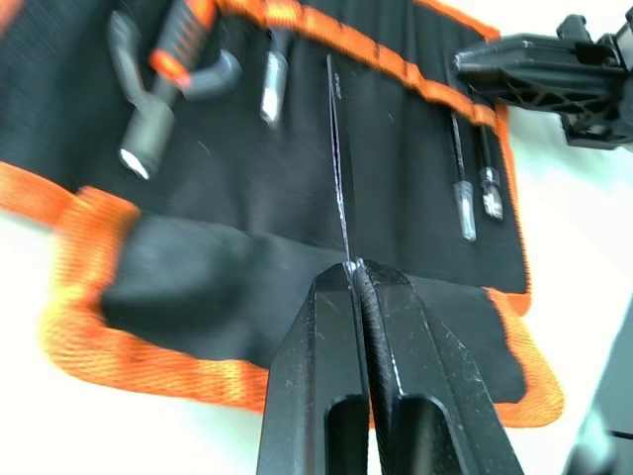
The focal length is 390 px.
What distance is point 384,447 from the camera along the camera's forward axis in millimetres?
61

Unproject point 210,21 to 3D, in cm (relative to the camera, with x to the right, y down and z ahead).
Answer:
(-3.5, -7.1, 12.7)

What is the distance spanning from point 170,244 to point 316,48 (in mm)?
93

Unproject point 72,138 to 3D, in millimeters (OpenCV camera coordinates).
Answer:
(-60, -25, 95)

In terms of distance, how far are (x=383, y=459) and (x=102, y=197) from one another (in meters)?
0.09

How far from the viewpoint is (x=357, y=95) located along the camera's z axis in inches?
5.92

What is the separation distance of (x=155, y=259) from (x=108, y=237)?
12 millimetres

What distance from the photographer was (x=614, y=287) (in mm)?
205

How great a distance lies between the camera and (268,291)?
0.11 m

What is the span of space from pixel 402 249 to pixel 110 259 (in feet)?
0.30

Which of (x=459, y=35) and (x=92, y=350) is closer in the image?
(x=92, y=350)

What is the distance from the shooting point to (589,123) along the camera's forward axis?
191mm

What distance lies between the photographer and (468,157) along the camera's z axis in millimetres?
175

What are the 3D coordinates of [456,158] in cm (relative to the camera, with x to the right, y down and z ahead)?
(6.2, -3.5, 17.2)

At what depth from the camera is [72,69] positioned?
0.10 metres

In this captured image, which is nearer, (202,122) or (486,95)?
(202,122)

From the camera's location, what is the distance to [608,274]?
0.674 feet

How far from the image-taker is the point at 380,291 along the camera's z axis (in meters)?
0.08

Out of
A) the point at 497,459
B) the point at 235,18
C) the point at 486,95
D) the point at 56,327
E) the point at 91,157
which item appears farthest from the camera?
the point at 486,95

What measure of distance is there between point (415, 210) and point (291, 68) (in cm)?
6.9

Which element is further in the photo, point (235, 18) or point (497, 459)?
point (235, 18)

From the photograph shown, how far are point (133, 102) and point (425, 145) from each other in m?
0.11

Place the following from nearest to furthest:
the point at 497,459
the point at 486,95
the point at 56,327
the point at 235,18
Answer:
the point at 497,459 < the point at 56,327 < the point at 235,18 < the point at 486,95
